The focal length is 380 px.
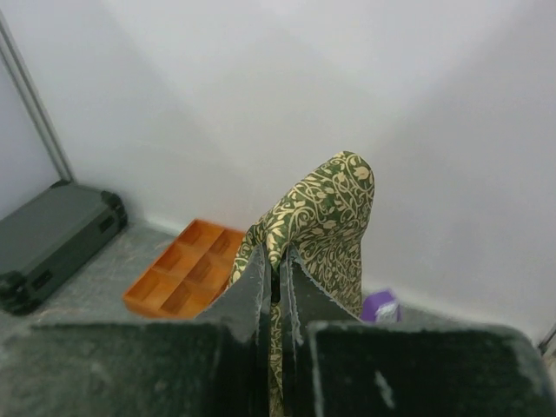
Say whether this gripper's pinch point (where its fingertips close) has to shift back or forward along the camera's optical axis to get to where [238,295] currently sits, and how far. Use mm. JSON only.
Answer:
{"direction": "back", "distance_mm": 57}

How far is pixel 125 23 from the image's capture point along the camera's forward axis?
0.679 meters

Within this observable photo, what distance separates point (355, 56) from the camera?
1.812 feet

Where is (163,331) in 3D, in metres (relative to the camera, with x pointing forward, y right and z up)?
(0.033, -0.010, -0.011)

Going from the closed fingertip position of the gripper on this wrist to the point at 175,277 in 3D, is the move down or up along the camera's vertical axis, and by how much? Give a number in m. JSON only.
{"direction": "down", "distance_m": 0.129}

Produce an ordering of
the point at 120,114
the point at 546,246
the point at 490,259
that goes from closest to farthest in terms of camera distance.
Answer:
the point at 546,246
the point at 490,259
the point at 120,114

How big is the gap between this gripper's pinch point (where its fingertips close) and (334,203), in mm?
30

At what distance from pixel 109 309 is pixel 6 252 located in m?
0.249

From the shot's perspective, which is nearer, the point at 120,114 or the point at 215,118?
the point at 215,118

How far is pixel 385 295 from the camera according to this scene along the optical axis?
1.773 feet

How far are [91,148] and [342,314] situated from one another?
99.2 cm

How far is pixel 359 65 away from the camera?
55.9cm

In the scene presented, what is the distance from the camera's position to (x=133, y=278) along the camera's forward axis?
84.7 centimetres

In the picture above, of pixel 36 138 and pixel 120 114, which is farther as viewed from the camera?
pixel 36 138

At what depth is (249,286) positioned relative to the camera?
98 mm

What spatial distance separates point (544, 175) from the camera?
0.545m

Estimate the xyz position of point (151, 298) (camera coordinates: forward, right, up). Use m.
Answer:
(0.772, -0.260, -0.185)

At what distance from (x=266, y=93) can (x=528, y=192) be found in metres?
0.448

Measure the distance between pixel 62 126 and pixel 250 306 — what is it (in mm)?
1016

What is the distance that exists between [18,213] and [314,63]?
77.9 cm

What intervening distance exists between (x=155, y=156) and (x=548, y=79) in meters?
0.735

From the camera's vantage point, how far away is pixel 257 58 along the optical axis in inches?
24.32

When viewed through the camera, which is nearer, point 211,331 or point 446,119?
point 211,331

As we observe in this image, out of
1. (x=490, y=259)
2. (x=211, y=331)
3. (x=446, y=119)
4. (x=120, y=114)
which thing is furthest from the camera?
(x=120, y=114)

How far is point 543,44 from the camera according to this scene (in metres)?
0.455

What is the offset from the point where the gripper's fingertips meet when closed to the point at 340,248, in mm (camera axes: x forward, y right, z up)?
(26, 29, -2)

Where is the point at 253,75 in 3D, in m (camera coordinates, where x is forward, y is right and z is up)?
(0.639, -0.042, 0.227)
